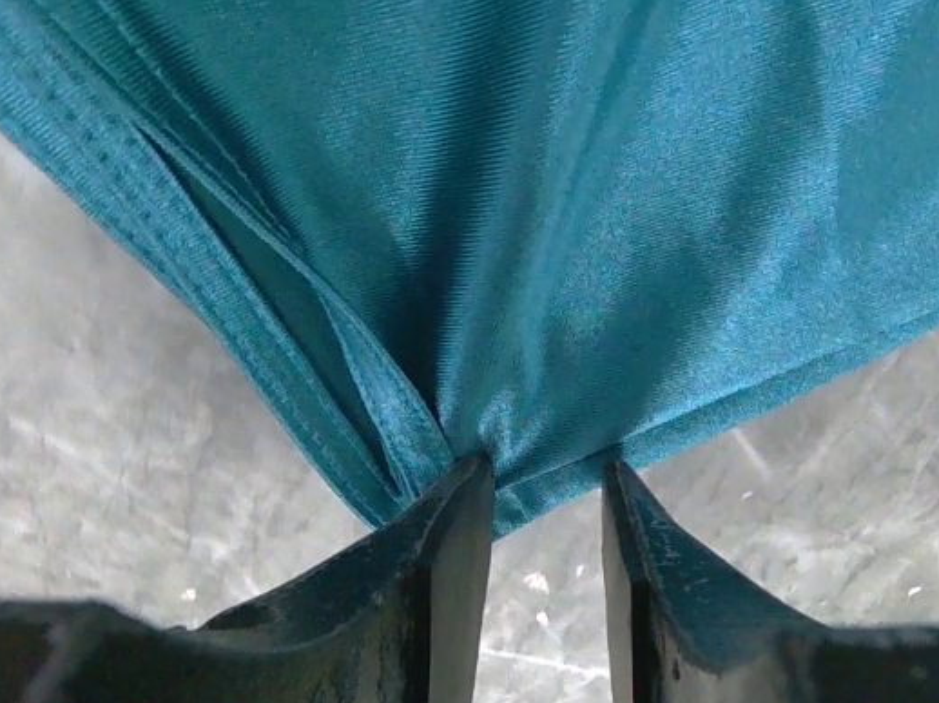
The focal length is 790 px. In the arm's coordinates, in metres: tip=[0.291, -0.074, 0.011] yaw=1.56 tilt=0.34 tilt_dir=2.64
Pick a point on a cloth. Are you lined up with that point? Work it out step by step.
Cloth: pixel (553, 192)
Going straight down, the gripper lands at: (542, 462)
Error right in the image ≈ 0.002 m
Error up in the image ≈ 0.054 m
Image right, in the arm's axes = (cos(yaw), sin(yaw)) = (cos(1.56), sin(1.56)) = (0.011, 1.000)
Image up, in the arm's axes = (-sin(yaw), cos(yaw)) = (-1.000, 0.011)
Move = error right × image right + error up × image up = 0.002 × (0.011, 1.000) + 0.054 × (-1.000, 0.011) = (-0.054, 0.003) m
Target = tip + move = (0.291, -0.074) + (-0.054, 0.003) = (0.237, -0.071) m
Length of the move = √((-0.054)² + 0.003²) = 0.054 m
Lined up (within 0.02 m)? 0.054 ≥ 0.02, so no
